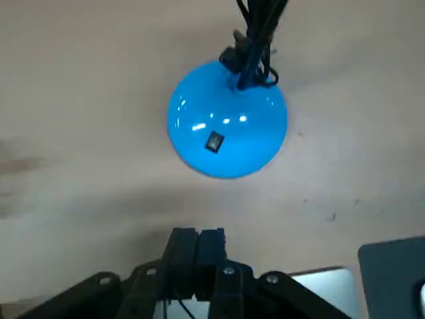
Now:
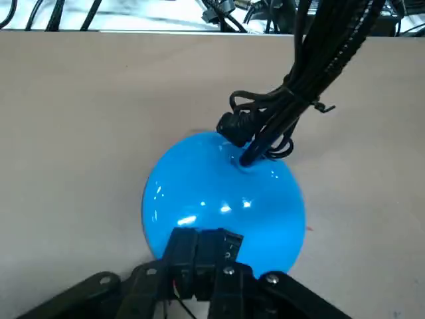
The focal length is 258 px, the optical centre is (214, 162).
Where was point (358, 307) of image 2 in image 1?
[326, 192]
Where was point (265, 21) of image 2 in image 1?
out of view
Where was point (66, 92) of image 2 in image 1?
[127, 23]
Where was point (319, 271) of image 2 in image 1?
[301, 165]
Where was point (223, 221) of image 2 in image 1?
[231, 122]
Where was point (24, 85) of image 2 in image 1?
[101, 19]
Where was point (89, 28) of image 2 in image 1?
out of view
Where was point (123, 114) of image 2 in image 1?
[166, 40]
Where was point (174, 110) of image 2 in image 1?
[205, 36]
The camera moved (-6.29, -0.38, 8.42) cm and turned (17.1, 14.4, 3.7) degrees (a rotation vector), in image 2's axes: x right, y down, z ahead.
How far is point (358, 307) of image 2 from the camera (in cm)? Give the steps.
In image 1: (326, 192)
Lens distortion: small
With the camera's turn undone = (326, 192) rotated by (-17.1, -14.4, -3.7) degrees = (264, 265)
Parallax in x = 264 - 358 = -94 px
Pixels from centre = 264 - 214 = 50 px
Depth = (focal length * move right - pixels from centre * move ahead) / parallax = (258 * (-6.29) - 50 * 8.42) / (-94) = (-1622.82 - 421) / (-94) = -2043.82 / (-94) = 21.7 cm
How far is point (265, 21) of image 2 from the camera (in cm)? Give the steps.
In image 1: out of view, so can't triangulate
Depth ~ 34.4 cm
